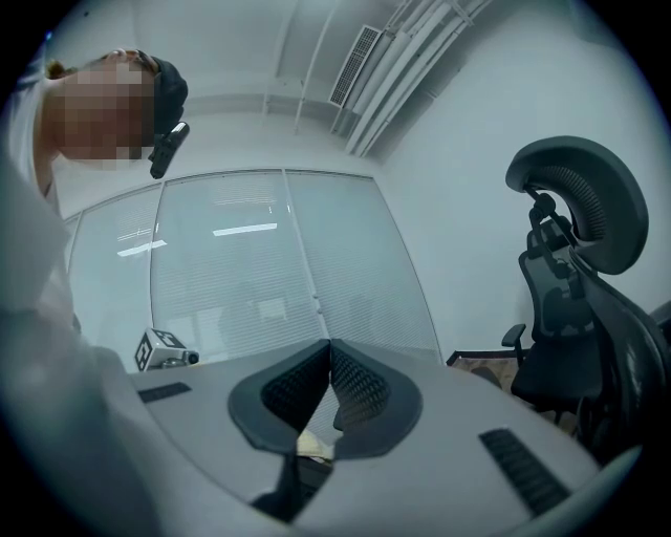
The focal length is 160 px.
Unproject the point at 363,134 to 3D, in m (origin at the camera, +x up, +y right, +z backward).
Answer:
(1.586, 0.329, -1.568)

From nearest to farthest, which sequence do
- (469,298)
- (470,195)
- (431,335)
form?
(470,195), (469,298), (431,335)

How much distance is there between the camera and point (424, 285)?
1.522 metres

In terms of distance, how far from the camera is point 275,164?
132.2 centimetres

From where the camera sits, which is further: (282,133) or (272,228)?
(282,133)

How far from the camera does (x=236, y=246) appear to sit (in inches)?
38.66

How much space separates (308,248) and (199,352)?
1.012m

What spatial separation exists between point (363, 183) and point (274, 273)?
55.07 inches

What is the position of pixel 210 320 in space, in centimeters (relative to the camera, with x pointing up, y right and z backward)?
(-32.8, -76.2, -78.4)

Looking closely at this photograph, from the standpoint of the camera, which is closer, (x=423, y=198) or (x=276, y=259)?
(x=276, y=259)

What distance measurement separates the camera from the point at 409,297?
138.5 centimetres

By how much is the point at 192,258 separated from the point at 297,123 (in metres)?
1.766

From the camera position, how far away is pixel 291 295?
102.3 cm

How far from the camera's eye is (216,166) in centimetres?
109.6

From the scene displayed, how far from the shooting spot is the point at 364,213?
4.958 feet

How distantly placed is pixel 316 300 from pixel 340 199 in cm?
97.6

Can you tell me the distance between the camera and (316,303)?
105.8 cm

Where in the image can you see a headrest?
(582, 209)
